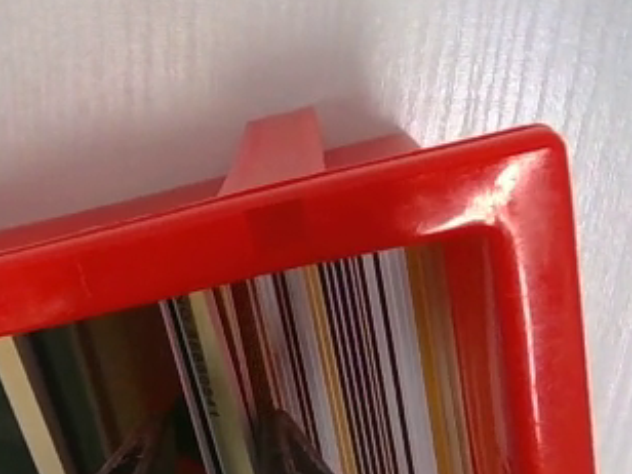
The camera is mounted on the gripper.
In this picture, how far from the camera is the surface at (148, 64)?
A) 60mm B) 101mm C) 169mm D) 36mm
C
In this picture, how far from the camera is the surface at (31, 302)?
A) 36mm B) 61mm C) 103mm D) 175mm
C
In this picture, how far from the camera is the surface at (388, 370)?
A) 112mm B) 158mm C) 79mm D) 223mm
B
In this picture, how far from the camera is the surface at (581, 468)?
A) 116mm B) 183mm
A
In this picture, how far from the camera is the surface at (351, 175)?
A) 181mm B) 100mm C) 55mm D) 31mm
B
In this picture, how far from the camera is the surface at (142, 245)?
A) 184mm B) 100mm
B
